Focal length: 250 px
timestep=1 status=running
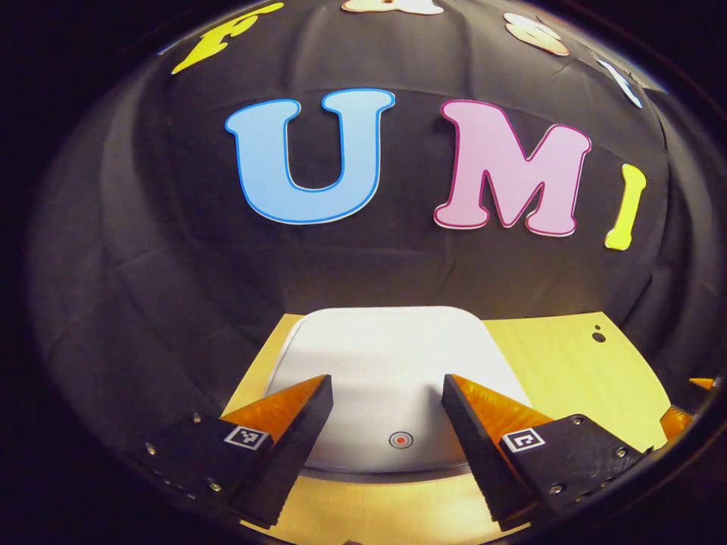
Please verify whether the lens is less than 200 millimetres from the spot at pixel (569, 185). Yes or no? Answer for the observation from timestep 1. no
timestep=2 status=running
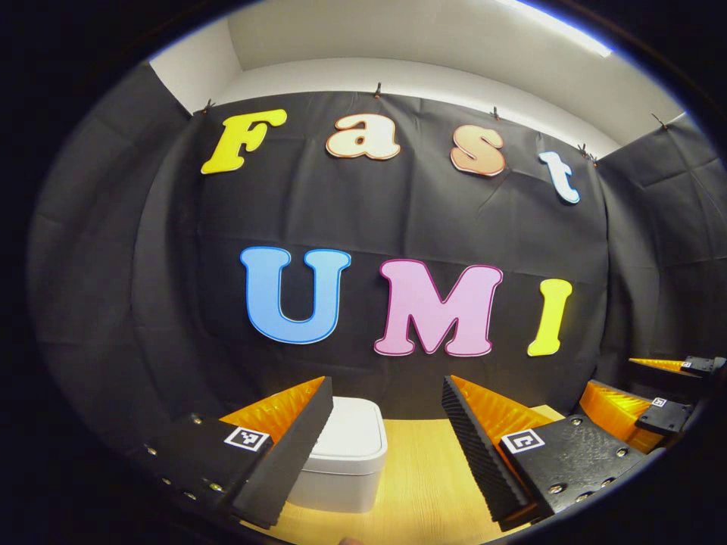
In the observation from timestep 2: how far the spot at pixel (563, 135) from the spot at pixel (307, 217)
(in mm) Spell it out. one thousand two hundred thirty-two millimetres
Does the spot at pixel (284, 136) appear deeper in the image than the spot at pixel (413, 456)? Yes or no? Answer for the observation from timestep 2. yes
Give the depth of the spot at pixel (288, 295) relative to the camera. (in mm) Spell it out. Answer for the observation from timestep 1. six hundred one millimetres
